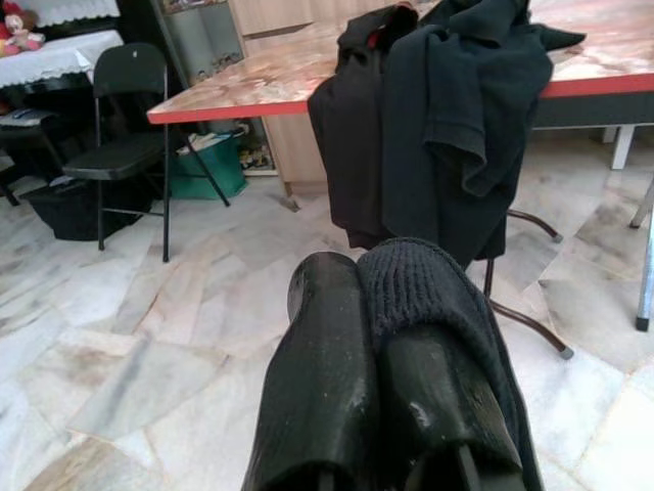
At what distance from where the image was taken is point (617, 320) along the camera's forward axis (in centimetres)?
103.1

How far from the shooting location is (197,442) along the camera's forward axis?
0.974m

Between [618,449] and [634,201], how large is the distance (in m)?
0.931

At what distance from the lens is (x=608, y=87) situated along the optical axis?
46.9cm

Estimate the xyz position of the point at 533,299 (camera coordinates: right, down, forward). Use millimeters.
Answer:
(551, 148, 1127)

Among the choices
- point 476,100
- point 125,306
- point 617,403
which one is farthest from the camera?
point 125,306

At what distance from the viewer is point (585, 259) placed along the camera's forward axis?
121.6 centimetres

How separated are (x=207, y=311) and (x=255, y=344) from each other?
248 millimetres

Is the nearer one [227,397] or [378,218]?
[378,218]

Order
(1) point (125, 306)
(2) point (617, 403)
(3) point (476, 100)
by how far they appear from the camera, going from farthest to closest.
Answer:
(1) point (125, 306), (2) point (617, 403), (3) point (476, 100)

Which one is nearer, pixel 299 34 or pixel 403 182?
pixel 403 182

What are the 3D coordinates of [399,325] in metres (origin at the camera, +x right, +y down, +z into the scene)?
(0.010, 0.012, 0.064)

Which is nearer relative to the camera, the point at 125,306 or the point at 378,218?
the point at 378,218

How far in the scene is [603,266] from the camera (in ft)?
3.880

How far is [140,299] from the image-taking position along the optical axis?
1.447 metres

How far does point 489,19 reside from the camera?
19.50 inches

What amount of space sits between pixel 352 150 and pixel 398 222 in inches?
4.52

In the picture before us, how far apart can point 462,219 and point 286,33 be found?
3.857ft

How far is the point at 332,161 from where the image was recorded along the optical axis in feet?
1.926

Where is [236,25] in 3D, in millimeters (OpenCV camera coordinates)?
(-337, -778, 1458)

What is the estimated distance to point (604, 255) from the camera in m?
1.219

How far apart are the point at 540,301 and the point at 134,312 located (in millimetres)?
1266

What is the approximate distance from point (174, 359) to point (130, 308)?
0.346 metres
